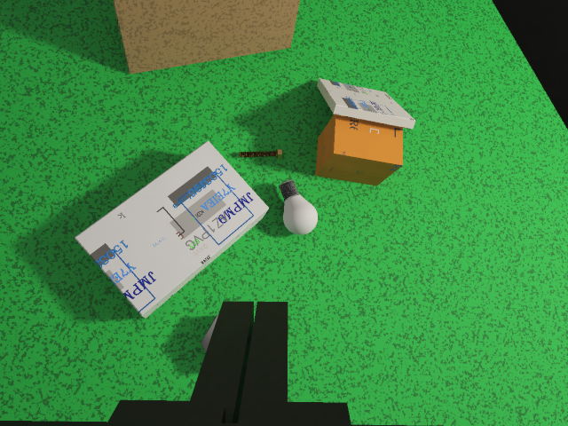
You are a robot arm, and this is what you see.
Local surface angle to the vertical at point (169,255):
90 degrees
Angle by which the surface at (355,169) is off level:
90 degrees
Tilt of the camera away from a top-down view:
20 degrees
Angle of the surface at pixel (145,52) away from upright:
12 degrees
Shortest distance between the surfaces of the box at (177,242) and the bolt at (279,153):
21 mm
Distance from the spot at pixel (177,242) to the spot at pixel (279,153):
118 mm
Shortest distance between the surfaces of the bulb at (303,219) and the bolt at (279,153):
25 mm
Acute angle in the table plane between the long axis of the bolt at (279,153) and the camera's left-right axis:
7 degrees
